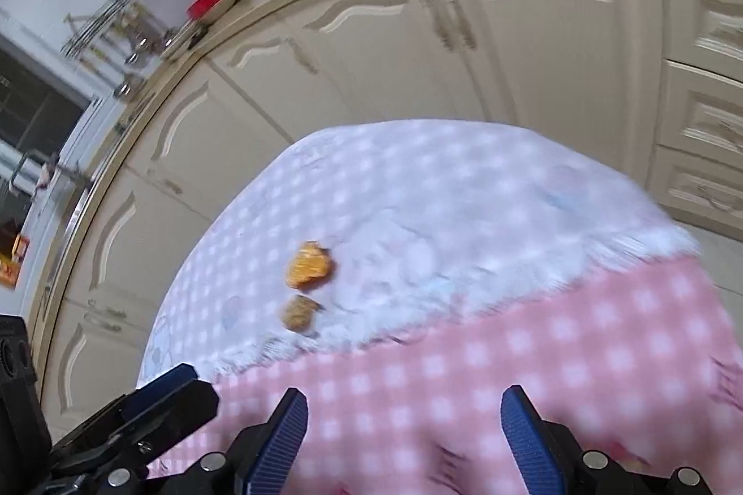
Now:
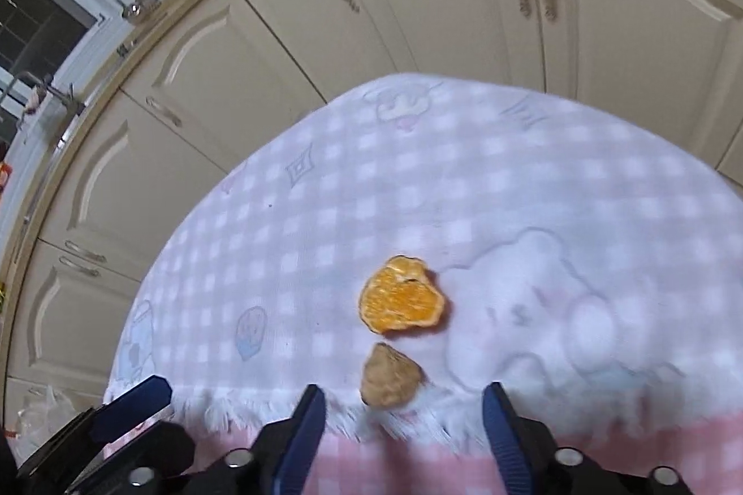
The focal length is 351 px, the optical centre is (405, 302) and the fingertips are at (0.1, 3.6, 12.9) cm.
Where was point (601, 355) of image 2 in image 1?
[426, 272]
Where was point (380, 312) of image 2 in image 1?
[296, 276]
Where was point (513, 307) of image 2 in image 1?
[367, 256]
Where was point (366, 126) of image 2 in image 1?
[295, 171]
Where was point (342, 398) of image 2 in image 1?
[280, 334]
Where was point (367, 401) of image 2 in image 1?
[288, 327]
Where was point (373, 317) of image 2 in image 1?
[292, 280]
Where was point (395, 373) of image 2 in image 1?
[299, 305]
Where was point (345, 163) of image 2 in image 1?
[283, 197]
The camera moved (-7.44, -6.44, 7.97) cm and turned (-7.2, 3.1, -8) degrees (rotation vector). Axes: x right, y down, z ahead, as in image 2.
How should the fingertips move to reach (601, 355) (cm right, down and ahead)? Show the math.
In image 1: (426, 272)
Lens distortion: too large to triangulate
Depth by eye: about 12.6 cm
Right of the camera: about 8.1 cm
Down from the camera: about 2.2 cm
Offset = (right, down, depth) - fingertips = (8.1, 2.2, 12.6) - (0.1, 3.6, 12.9) = (8.0, -1.4, -0.3) cm
Between the fingers? no
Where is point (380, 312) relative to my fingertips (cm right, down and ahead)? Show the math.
In image 1: (296, 276)
Lens distortion: small
Corrected for the turn = (296, 276) rotated by (7.2, -3.1, 8) degrees = (280, 213)
Disparity in x = 280 - 380 = -100 px
Pixels from centre = 280 - 405 = -125 px
Depth = (focal length * move right - pixels from centre * move ahead) / disparity = (351 * (-7.44) - (-125) * 7.97) / (-100) = (-2611.44 - (-996.25)) / (-100) = -1615.19 / (-100) = 16.2 cm
Right of the camera = (x - centre x) * depth / focal length = (380 - 405) * 16.2 / 351 = -1.2 cm
Down from the camera = (y - centre y) * depth / focal length = (312 - 302) * 16.2 / 351 = 0.5 cm
Offset = (right, down, depth) - fingertips = (-1.2, 0.5, 16.2) - (0.1, 3.6, 12.9) = (-1.3, -3.1, 3.3) cm
Between the fingers? no
